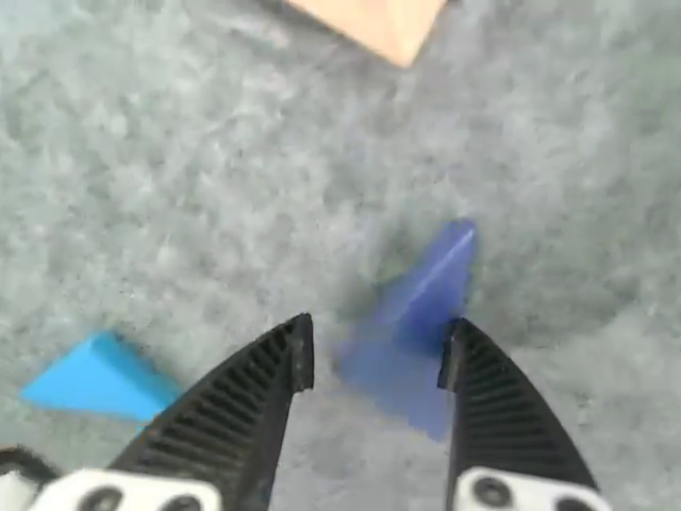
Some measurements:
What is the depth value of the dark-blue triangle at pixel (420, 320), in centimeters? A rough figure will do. 12
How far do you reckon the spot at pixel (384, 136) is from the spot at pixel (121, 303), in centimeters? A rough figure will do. 8
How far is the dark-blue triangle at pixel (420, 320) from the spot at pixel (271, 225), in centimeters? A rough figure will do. 4
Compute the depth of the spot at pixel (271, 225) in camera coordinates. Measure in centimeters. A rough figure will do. 12
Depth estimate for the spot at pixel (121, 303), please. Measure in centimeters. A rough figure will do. 13
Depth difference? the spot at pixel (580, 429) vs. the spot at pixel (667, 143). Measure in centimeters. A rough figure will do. 3
